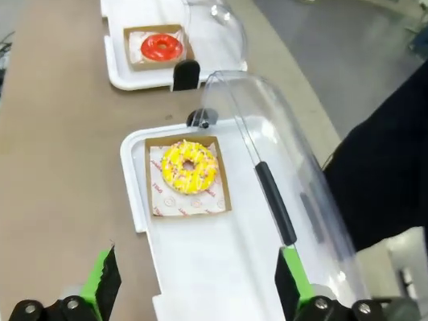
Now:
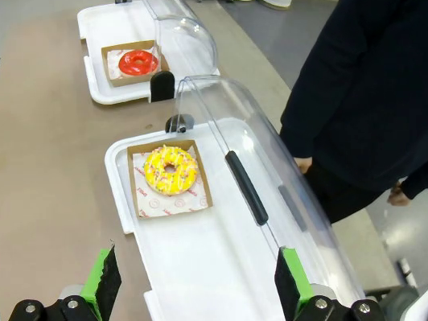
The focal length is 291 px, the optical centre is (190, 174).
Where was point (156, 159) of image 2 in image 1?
[175, 155]
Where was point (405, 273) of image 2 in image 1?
[406, 284]
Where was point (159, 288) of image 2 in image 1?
[169, 292]
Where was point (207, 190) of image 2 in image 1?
[227, 191]
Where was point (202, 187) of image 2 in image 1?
[221, 188]
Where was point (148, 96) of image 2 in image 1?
[170, 84]
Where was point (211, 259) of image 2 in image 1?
[225, 265]
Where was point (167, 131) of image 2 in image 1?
[189, 125]
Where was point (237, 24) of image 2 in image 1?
[261, 13]
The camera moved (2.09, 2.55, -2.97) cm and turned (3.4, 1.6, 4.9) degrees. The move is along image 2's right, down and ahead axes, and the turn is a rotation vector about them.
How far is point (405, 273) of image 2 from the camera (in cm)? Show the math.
In image 1: (406, 284)
Lens distortion: too large to triangulate
Estimated depth ≈ 139.2 cm
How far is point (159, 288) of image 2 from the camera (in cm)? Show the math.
In image 1: (169, 292)
Lens distortion: too large to triangulate
Estimated depth ≈ 42.3 cm
